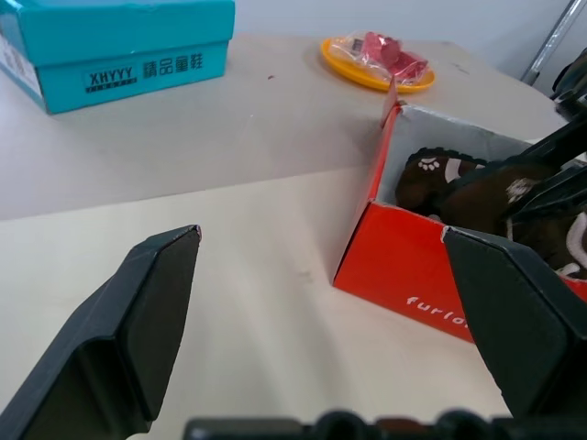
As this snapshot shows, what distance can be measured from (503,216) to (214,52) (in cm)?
36.1

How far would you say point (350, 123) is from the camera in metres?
0.433

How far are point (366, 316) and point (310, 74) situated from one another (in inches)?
15.24

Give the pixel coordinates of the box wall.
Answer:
[404, 269]

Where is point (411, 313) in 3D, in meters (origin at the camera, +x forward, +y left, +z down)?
(0.243, -0.079, 0.064)

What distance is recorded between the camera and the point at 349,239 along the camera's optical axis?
22.9 cm

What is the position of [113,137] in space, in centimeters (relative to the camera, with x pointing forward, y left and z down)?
(33.3, 16.7, -7.6)

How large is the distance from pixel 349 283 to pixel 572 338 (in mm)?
187

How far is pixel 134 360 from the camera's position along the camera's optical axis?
0.204ft

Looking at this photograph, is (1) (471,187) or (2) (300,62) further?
(2) (300,62)

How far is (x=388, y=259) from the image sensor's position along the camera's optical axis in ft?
0.721

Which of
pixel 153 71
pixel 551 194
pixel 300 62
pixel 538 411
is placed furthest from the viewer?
pixel 300 62

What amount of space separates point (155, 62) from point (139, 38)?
0.031m

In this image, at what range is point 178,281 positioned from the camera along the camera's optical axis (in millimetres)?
85

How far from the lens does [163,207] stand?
0.280 m

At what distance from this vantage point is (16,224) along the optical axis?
9.53 inches

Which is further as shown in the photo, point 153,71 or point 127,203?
point 153,71

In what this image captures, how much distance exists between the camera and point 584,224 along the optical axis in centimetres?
21.9
